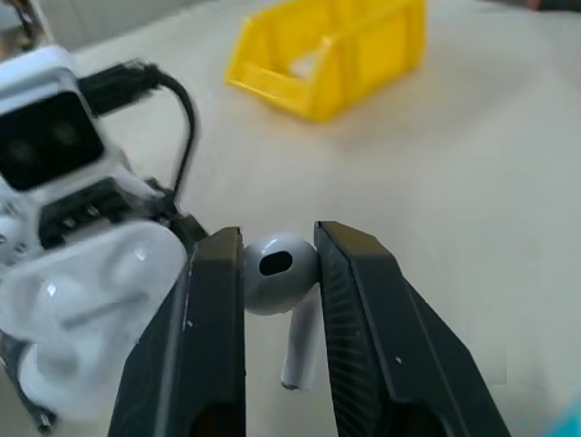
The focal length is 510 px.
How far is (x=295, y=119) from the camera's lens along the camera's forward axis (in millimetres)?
484

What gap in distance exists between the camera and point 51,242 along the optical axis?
193 millimetres

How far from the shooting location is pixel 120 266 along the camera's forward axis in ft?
0.423

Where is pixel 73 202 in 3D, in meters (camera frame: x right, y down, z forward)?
(-0.090, -0.007, 0.202)

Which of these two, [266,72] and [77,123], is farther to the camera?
[266,72]

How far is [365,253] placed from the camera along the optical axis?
80 mm

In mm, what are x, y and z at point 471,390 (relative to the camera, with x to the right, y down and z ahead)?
(22, 21, 64)

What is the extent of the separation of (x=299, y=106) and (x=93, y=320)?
0.347 metres

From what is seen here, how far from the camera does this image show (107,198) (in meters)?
0.205

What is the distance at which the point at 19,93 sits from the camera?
7.10 inches

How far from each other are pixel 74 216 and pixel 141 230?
0.079 meters

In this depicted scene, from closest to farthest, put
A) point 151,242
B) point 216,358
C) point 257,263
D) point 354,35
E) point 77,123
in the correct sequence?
point 216,358 < point 257,263 < point 151,242 < point 77,123 < point 354,35

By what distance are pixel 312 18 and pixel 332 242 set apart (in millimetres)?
493

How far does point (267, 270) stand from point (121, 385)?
0.040 meters

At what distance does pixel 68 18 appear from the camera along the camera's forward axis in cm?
93.2

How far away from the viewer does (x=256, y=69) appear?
18.62 inches

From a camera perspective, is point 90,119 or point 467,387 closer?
point 467,387
